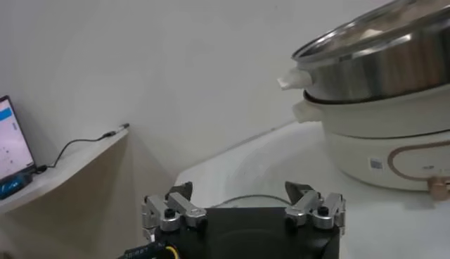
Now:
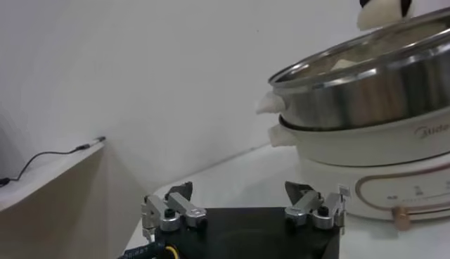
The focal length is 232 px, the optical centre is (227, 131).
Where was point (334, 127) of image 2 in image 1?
[364, 98]
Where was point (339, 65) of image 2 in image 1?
[367, 35]
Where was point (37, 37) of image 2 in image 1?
[59, 30]
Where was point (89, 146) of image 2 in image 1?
[115, 133]
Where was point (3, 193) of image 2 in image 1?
[42, 179]
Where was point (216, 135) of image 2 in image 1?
[236, 117]
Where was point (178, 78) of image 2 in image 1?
[196, 61]
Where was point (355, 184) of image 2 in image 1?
[387, 156]
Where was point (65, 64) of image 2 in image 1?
[86, 54]
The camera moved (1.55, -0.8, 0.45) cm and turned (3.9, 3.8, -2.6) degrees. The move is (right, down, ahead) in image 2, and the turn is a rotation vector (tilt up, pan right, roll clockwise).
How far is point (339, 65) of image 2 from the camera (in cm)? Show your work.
Same point in image 1: (367, 35)
Lens distortion: small
With the camera's turn undone = (367, 35) rotated by (-3.9, -3.8, 2.6) degrees = (347, 62)
Disparity in x = 347 - 339 = 8 px, too small to triangulate
Depth: about 41.4 cm
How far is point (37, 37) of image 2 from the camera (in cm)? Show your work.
Same point in image 1: (59, 30)
Lens distortion: small
With the camera's turn undone = (59, 30) rotated by (-3.9, -3.8, 2.6) degrees = (44, 36)
Disparity in x = 44 - 37 = 7 px, too small to triangulate
Depth: about 64.2 cm
